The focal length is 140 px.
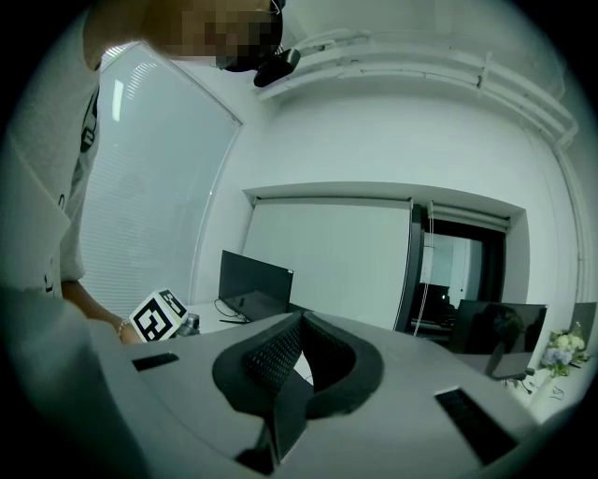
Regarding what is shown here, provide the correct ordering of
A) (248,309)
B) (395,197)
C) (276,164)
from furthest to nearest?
(276,164), (395,197), (248,309)

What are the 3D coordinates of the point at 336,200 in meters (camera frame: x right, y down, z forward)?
(0.269, -0.298, 1.013)

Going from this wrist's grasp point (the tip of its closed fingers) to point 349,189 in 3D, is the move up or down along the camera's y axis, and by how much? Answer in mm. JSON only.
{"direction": "up", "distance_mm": 409}

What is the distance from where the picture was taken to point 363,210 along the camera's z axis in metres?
0.920

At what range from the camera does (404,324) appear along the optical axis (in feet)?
2.337

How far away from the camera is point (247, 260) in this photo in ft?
2.623

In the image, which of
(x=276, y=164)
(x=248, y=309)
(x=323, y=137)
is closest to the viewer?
(x=248, y=309)

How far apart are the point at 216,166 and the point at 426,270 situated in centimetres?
180.6

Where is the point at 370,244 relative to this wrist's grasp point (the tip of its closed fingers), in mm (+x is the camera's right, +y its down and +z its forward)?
(459, -27, 755)

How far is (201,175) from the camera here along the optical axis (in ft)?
3.047

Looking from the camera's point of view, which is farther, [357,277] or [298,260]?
[298,260]

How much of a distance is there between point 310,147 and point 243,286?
1.159 meters

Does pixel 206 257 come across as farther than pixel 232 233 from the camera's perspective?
No

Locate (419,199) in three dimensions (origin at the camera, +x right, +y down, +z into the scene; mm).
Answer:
(802, -278, 774)

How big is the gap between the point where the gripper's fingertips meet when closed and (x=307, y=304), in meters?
0.959

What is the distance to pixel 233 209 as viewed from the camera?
4.011 ft

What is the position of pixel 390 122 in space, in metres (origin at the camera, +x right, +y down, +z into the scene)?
(0.693, -0.920, 0.794)

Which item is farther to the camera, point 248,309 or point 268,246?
point 268,246

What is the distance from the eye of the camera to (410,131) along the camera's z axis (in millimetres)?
717

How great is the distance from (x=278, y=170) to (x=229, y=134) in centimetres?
62.1

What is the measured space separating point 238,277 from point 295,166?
36.52 inches

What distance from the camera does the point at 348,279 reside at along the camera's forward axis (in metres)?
0.885

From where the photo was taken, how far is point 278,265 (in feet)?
3.704

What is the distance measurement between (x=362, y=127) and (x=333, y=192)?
593 millimetres

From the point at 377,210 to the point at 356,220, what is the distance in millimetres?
163

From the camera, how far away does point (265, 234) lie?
4.076 ft

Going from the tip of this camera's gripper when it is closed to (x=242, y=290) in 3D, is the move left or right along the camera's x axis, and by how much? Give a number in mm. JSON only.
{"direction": "left", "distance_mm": 352}
